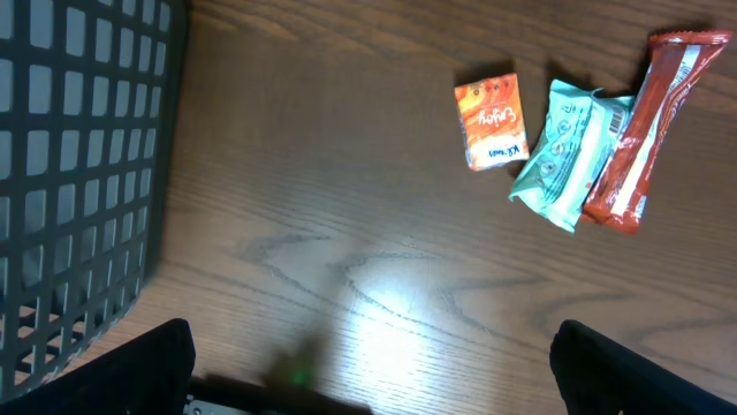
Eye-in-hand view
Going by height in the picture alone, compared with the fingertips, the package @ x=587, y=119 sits higher.
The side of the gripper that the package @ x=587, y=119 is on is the right.
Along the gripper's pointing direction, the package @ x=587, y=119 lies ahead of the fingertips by 251 mm.
